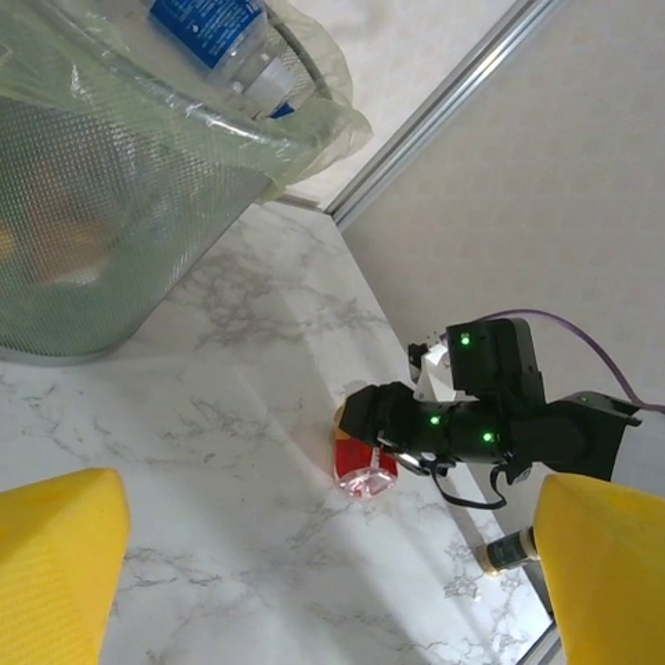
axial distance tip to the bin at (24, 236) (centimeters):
25.3
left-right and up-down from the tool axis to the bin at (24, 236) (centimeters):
left 19.6 and down 4.3
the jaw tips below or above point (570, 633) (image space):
above
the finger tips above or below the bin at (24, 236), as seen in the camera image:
below
